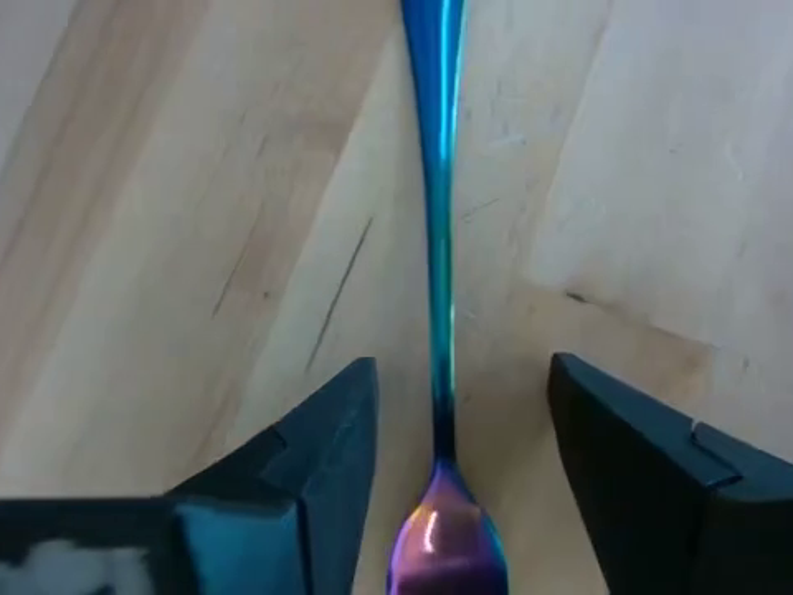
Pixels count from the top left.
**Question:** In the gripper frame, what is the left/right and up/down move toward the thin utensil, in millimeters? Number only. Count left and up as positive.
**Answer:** 6, -24

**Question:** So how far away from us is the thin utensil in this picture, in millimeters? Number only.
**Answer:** 97

